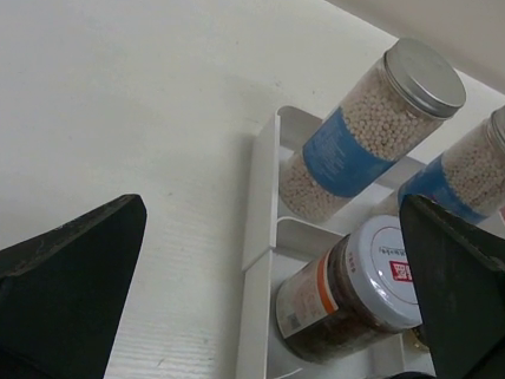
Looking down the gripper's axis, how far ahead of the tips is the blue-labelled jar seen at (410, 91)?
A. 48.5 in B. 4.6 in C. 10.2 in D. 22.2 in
B

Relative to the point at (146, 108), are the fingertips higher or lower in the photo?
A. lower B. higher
A

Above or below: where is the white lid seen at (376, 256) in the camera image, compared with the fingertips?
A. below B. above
A

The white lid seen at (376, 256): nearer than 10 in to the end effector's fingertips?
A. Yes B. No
A

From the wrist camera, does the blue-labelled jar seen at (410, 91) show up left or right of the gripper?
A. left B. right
B

